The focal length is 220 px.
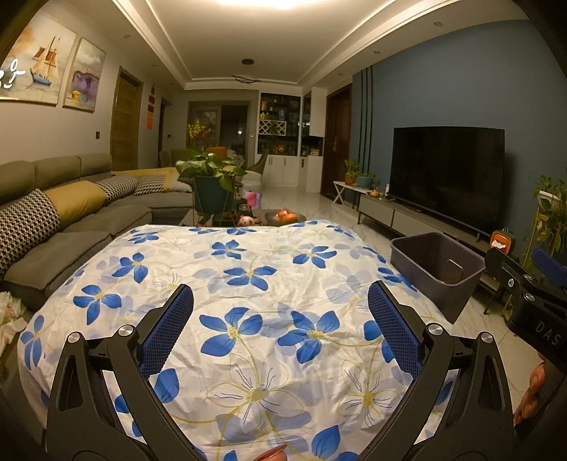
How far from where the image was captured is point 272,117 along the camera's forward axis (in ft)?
15.942

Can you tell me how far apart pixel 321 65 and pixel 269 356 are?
4363 millimetres

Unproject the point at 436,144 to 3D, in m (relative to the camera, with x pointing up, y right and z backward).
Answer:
(0.775, 1.471, -1.565)

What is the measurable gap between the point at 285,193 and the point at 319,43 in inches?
116.61

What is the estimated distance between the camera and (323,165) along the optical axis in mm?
4685

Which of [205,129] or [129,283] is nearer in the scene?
[129,283]

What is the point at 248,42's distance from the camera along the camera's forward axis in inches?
96.67

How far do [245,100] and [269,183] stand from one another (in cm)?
219.1

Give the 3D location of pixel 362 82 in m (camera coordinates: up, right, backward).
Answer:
(2.383, 1.341, -2.834)

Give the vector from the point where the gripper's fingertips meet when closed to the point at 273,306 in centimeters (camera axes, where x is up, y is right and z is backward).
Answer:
(-9.5, -1.3, -20.2)

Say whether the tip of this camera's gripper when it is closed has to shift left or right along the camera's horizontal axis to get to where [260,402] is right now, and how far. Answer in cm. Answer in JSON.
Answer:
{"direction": "left", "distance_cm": 2.2}

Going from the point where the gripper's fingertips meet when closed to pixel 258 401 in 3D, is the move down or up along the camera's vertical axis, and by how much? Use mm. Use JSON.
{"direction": "down", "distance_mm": 159}

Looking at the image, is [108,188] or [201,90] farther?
[201,90]

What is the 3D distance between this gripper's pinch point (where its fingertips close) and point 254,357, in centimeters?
17.0

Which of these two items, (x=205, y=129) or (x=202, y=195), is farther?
(x=205, y=129)

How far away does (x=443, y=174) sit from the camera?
1530 millimetres

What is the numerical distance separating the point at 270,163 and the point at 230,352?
5.162 metres

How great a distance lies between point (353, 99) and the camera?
318.6 centimetres

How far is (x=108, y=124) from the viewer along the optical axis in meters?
1.889

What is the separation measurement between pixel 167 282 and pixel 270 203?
3206mm

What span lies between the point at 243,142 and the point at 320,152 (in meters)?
1.897

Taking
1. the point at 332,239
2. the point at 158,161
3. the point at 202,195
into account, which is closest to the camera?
the point at 332,239

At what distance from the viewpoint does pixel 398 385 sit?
20.2 centimetres

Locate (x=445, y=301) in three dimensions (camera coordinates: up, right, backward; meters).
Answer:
(-0.154, 0.334, -0.325)

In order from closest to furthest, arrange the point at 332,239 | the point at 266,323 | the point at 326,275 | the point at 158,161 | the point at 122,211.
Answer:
the point at 266,323 → the point at 326,275 → the point at 332,239 → the point at 122,211 → the point at 158,161

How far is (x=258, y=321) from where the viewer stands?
296mm

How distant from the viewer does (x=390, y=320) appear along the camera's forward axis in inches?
3.32
